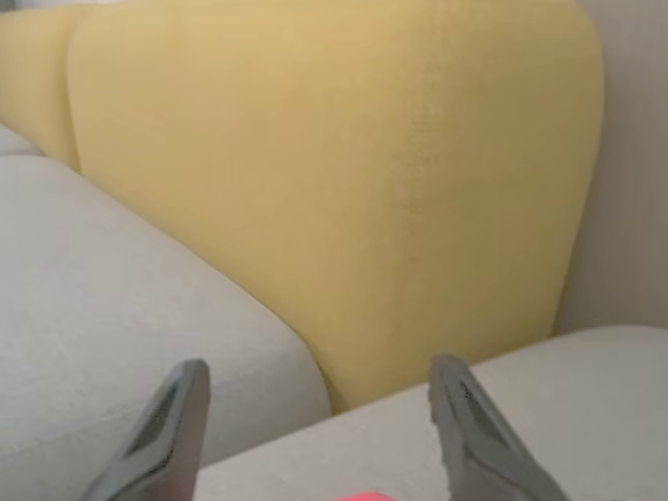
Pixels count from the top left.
Of the surface at 196,325 and the surface at 232,465, which lies nearer to the camera? -> the surface at 232,465
Is the surface at 468,481 more than 10 centimetres from where the picture was taken? -> nope
Compute the depth difference, the surface at 638,12 minus the surface at 361,179. (in cm) -> 9.3 centimetres
What's the depth of the surface at 141,91 in this frame in cm? -> 93.4 centimetres
How far does the camera sit from the surface at 487,158 in cm? -> 52.9 centimetres
